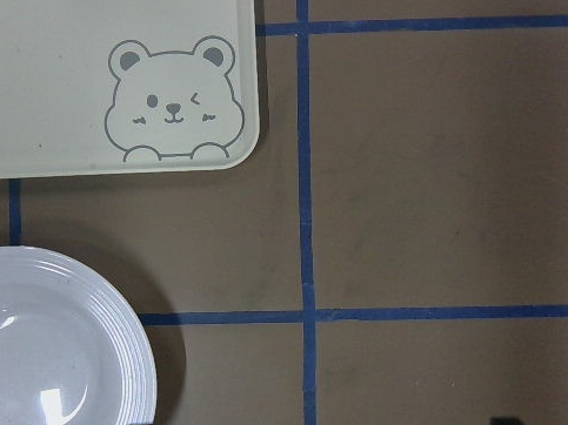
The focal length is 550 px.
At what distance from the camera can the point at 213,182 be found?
1.493 feet

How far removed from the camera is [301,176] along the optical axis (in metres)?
0.455

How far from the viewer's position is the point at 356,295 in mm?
451

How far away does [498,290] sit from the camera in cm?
45.0

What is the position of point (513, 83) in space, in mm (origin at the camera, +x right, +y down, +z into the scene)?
(188, -105, 455)

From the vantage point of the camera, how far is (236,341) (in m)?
0.451

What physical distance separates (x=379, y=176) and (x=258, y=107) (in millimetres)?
115

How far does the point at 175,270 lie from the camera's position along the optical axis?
45.4cm

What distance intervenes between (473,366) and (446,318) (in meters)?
0.046

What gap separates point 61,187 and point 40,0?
0.511ft

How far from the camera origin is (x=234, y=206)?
454mm

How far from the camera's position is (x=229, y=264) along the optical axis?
0.453 m

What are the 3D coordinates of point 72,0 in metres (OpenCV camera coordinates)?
(-0.175, -0.176, 0.458)

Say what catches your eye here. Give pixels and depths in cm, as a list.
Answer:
- empty white round plate [18,382]: 44.6 cm

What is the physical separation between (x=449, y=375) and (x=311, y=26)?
12.22 inches
